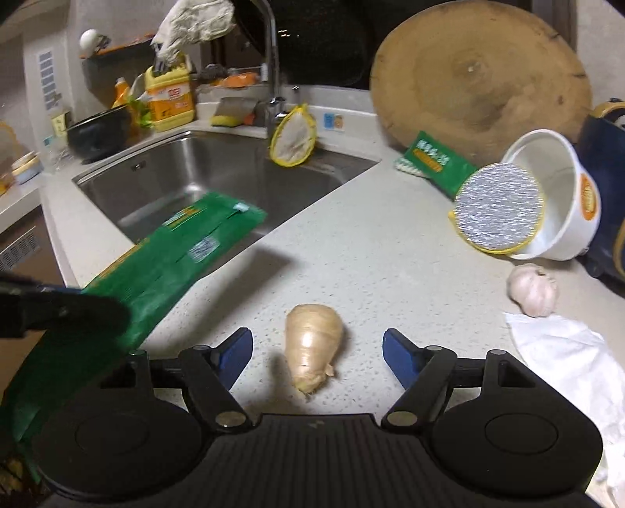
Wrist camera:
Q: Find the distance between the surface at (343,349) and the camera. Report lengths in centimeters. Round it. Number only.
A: 20
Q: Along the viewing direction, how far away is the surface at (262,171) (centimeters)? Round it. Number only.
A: 63
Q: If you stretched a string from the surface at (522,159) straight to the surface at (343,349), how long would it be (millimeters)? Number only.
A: 303
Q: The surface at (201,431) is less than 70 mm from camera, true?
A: Yep
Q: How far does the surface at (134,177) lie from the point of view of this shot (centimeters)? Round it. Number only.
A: 70
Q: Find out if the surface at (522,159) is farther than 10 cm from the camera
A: Yep
